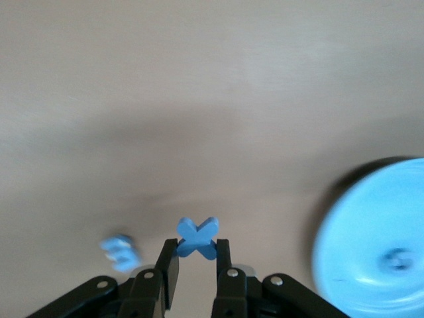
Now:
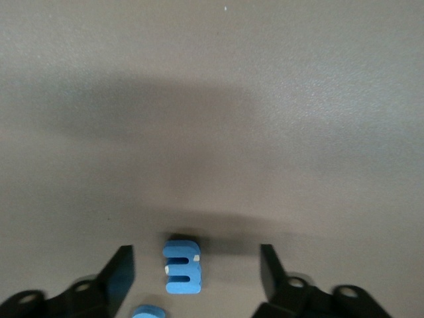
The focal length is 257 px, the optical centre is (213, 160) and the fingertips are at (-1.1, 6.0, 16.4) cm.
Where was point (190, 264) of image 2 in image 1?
[124, 249]
